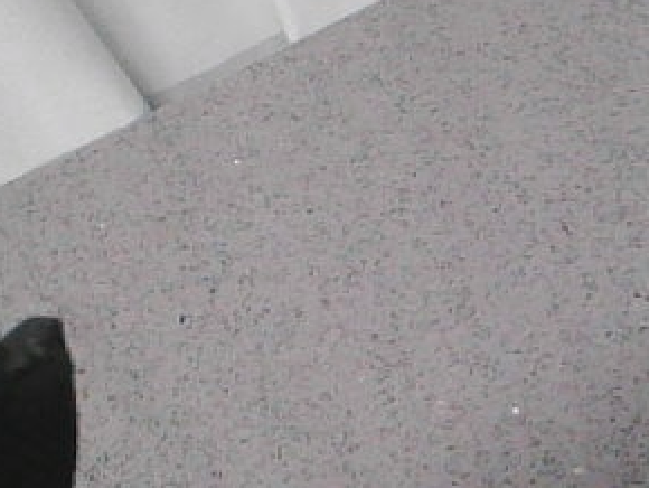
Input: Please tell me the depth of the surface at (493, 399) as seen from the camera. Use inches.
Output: 19.4 in
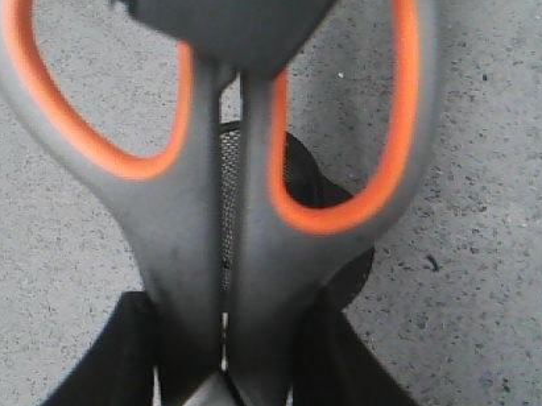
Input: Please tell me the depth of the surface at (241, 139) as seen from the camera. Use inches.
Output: 4.1 in
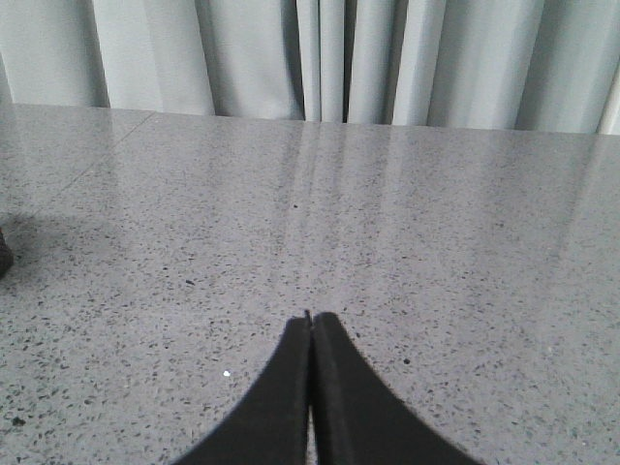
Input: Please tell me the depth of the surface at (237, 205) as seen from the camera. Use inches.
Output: 14.3 in
